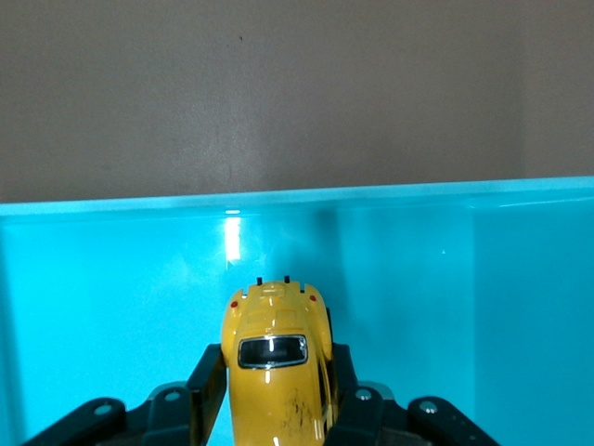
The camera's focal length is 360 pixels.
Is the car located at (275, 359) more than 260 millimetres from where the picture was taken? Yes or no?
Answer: No.
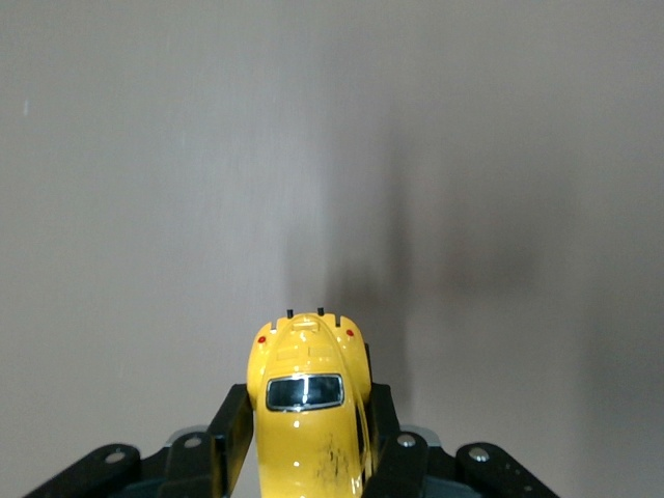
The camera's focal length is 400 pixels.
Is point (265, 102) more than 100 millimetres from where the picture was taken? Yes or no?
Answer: Yes.
